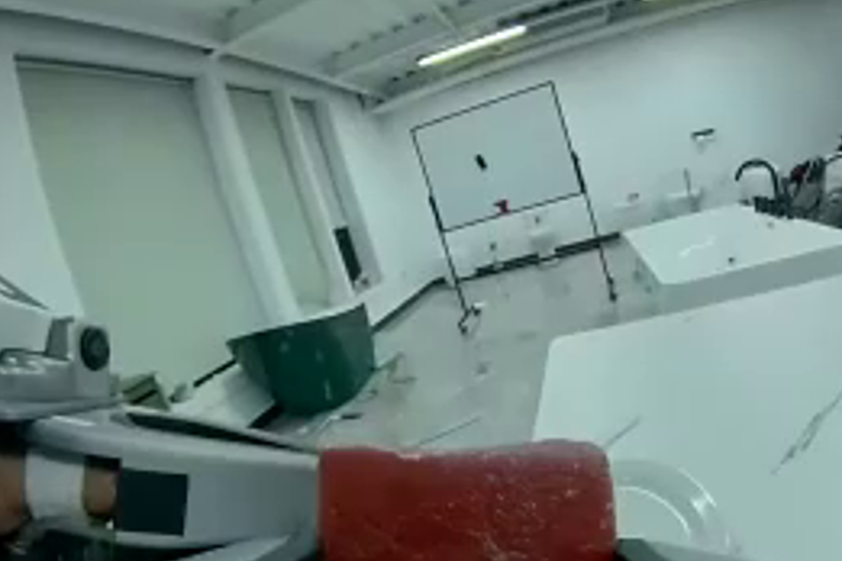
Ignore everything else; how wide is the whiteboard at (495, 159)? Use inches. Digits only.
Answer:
45.5
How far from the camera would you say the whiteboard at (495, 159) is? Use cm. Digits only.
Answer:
384.2
